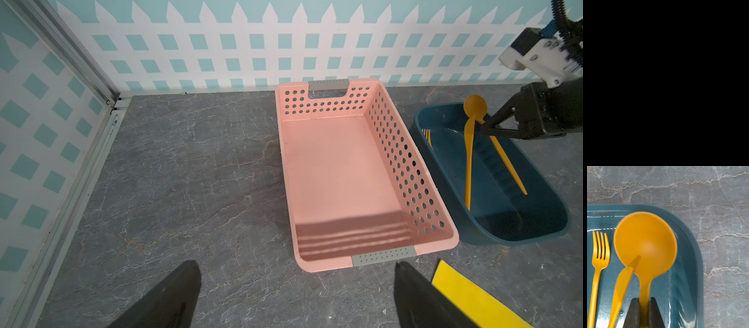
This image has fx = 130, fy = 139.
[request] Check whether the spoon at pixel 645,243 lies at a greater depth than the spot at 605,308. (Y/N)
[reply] N
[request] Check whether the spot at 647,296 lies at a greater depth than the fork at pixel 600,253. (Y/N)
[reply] N
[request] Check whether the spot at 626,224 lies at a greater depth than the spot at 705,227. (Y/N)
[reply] N
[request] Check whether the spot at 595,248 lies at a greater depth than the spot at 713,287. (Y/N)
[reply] N
